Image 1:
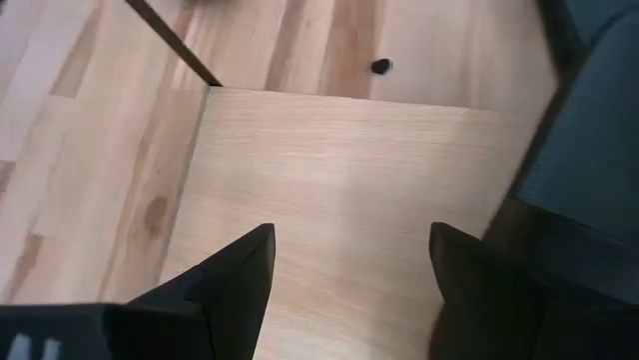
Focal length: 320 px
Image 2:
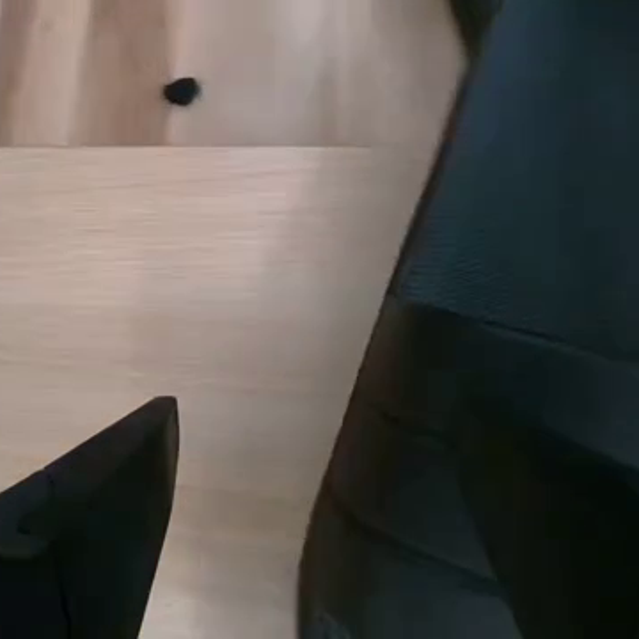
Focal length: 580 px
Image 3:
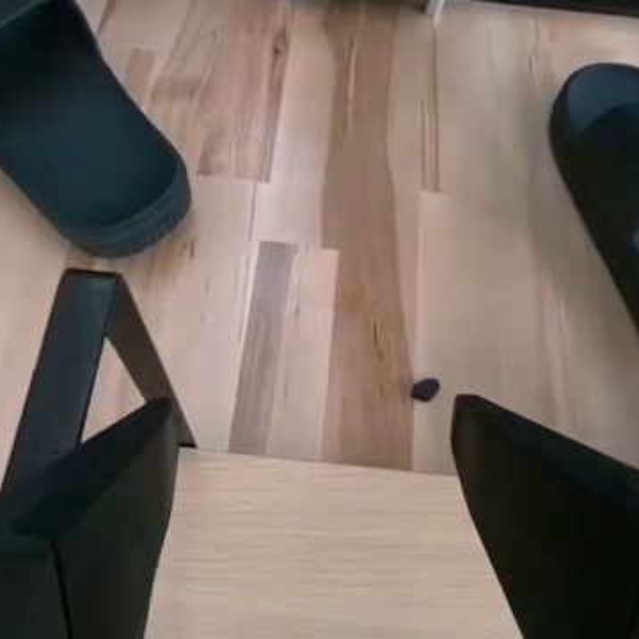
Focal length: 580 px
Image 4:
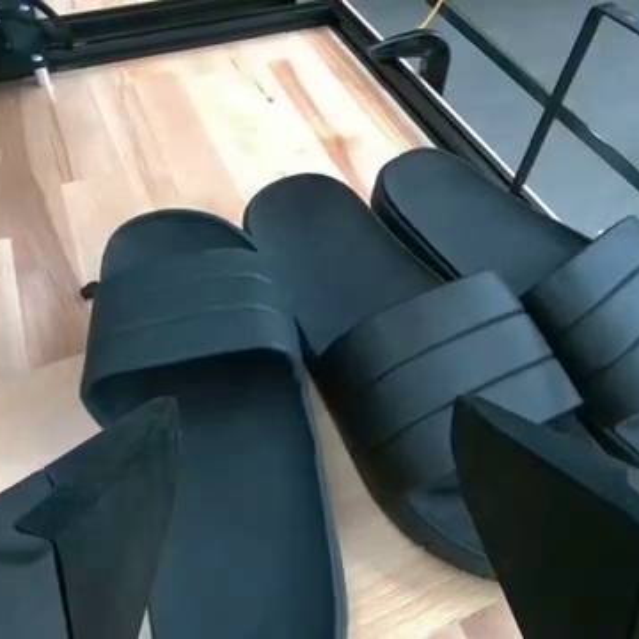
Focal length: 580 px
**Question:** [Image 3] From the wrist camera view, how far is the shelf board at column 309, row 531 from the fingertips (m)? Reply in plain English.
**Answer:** The distance from the fingertips to the shelf board at column 309, row 531 is 0.124 m.

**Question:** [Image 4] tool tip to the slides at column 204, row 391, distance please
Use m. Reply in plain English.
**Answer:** The gap from the gripper tips to the slides at column 204, row 391 is around 0.168 m.

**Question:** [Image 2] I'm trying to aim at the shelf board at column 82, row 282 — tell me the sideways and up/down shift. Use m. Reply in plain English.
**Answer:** The planar move that aligns the end effector with the shelf board at column 82, row 282 is 0.072 m to the left and 0.001 m up.

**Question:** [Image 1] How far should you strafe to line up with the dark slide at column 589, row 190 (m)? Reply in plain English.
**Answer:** The left/right displacement of the dark slide at column 589, row 190 relative to the tool tip is 0.106 m to the right.

